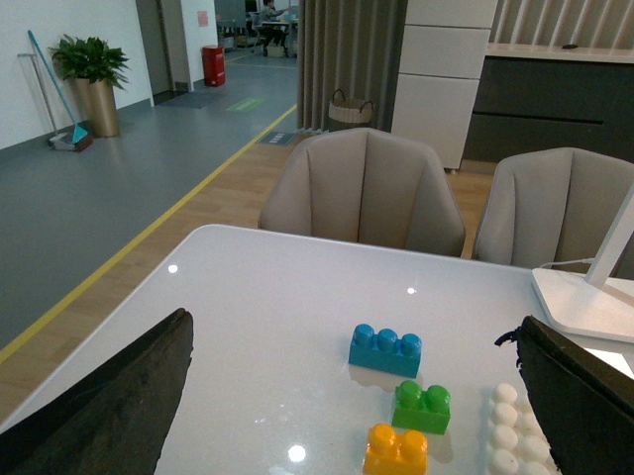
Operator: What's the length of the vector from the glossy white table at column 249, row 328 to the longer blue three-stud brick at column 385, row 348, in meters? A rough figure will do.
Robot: ~0.22 meters
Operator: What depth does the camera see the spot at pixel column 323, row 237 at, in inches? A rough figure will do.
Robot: ~37 inches
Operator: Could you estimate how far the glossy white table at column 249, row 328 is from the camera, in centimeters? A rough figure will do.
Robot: ~62 centimeters
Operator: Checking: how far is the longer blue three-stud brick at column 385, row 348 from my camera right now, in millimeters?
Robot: ~516 millimeters
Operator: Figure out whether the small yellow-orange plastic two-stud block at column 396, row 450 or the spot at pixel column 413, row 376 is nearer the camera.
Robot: the small yellow-orange plastic two-stud block at column 396, row 450
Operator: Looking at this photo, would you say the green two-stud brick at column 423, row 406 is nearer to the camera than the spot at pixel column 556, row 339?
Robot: no
